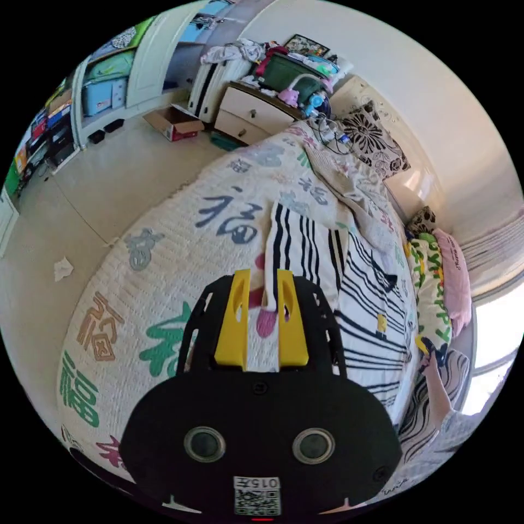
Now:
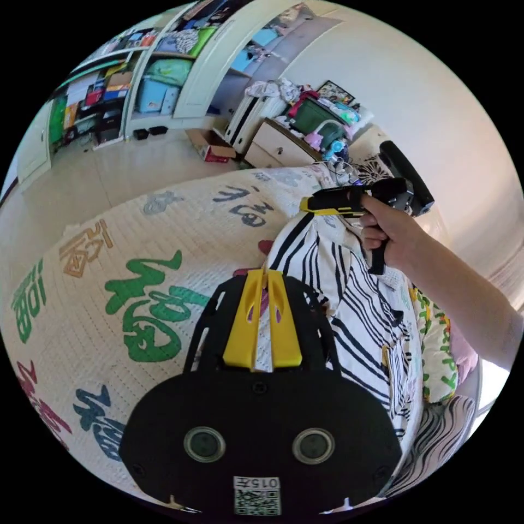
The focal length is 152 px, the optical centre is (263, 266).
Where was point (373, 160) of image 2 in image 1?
[359, 112]
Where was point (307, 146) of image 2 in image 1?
[282, 104]
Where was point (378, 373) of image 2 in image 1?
[374, 341]
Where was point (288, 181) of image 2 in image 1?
[270, 161]
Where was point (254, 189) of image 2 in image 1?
[235, 190]
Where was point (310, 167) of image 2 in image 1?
[290, 131]
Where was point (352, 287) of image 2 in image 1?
[349, 273]
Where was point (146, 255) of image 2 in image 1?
[159, 318]
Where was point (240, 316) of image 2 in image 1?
moved
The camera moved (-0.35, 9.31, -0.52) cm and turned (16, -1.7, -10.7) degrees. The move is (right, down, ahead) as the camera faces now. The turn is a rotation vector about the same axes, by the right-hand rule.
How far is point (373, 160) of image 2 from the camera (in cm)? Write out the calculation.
Match in image 1: (359, 112)
Lens distortion: too large to triangulate
Depth ≈ 79.6 cm
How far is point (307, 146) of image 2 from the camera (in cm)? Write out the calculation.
Match in image 1: (282, 104)
Lens distortion: too large to triangulate
Depth ≈ 85.5 cm
